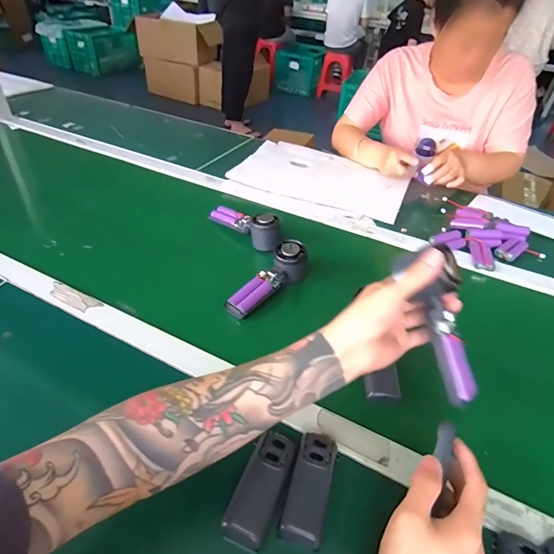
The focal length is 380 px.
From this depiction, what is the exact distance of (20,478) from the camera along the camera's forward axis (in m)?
0.245

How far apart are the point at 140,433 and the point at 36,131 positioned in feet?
3.470

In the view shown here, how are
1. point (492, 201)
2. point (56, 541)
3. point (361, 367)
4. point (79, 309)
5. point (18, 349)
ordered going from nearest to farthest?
point (56, 541) → point (361, 367) → point (79, 309) → point (18, 349) → point (492, 201)

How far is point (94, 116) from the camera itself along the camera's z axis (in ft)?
3.630

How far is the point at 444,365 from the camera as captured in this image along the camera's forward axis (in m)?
0.388

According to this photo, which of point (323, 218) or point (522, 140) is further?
point (522, 140)

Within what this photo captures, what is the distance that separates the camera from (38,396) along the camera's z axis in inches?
27.22

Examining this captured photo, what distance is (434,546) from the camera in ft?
0.972

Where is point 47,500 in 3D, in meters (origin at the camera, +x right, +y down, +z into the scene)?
(-0.151, 0.146, 0.246)

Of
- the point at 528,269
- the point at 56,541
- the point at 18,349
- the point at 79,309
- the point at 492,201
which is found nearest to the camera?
the point at 56,541

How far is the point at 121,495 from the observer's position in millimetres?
291

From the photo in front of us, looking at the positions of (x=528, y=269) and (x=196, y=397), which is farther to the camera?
(x=528, y=269)

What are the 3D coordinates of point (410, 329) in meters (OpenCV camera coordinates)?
(0.151, 0.059, 0.427)

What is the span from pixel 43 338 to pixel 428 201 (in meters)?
0.863

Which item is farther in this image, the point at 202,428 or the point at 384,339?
the point at 384,339

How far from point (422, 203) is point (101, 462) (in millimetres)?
844

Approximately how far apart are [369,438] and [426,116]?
891 mm

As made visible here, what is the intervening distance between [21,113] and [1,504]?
126.3 cm

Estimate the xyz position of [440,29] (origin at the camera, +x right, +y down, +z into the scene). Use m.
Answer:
(0.366, -0.555, 0.841)

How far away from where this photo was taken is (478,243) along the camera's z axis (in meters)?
0.724

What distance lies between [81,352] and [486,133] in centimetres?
108.5

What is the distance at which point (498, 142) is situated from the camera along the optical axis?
0.981m

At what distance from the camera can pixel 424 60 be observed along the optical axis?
0.969 meters
